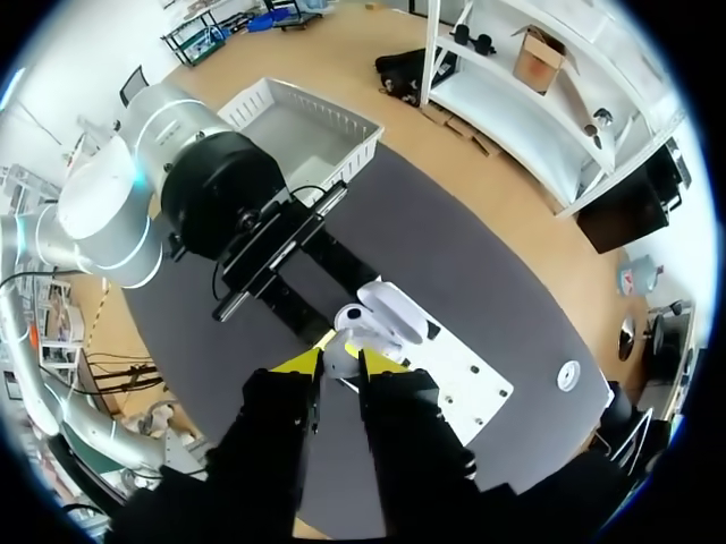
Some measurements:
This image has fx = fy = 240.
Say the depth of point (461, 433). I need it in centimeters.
~29cm
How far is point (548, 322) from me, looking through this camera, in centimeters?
~31cm
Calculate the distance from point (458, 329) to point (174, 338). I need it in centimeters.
~52cm
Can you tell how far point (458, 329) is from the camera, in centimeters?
~33cm
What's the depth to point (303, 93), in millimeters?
~378mm
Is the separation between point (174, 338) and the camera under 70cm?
Yes
